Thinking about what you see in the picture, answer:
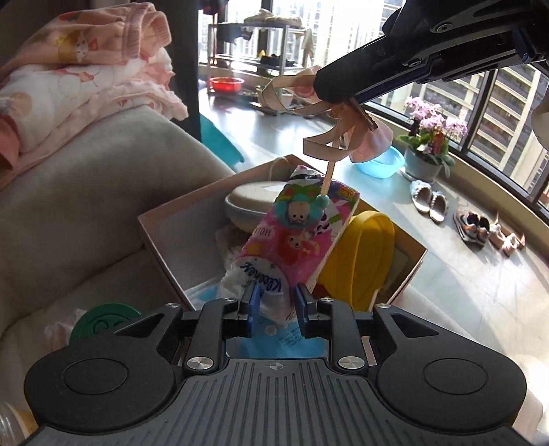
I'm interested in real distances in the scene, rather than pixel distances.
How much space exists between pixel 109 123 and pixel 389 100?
6.698 ft

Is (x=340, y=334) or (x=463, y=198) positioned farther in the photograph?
(x=463, y=198)

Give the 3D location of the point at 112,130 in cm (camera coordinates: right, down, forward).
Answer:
(-15.0, -8.8, 19.0)

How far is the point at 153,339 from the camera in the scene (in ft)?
0.215

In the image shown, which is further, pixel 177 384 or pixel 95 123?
pixel 95 123

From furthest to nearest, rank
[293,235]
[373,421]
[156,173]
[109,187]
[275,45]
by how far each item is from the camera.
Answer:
[275,45] > [156,173] > [109,187] > [293,235] > [373,421]

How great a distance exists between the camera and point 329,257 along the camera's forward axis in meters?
0.184

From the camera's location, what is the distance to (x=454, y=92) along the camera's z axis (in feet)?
4.335

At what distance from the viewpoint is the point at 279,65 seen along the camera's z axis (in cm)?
160.5

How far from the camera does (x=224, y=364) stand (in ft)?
0.201

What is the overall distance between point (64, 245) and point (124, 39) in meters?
0.217

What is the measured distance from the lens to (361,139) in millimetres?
104

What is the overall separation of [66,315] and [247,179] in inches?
9.62

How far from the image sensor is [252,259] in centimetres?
16.4

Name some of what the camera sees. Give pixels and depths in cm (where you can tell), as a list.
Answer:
- round white case (247,202): 22.6 cm
- flower pot (425,158): 126.4 cm
- green lid (103,321): 12.2 cm
- blue basin (384,163): 138.8 cm
- open cardboard box (165,240): 24.0 cm
- pink ribbon hair clip (323,137)

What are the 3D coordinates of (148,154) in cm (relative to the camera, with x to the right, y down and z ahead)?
(-11.2, -6.4, 20.2)

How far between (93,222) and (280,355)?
0.195 metres

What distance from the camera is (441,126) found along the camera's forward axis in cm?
112.4
